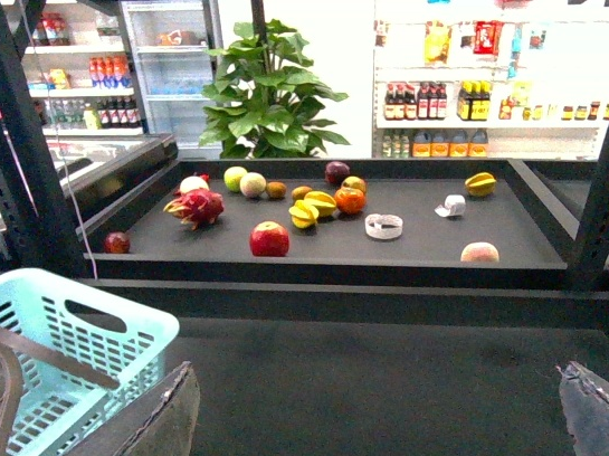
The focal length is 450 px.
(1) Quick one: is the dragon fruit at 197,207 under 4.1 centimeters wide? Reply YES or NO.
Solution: NO
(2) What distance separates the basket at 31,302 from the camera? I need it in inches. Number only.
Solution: 26
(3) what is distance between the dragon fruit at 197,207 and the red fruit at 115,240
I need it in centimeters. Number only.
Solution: 22
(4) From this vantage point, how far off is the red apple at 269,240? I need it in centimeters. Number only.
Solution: 102
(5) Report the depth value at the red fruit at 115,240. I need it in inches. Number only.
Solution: 41
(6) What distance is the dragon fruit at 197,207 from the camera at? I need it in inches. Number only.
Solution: 46
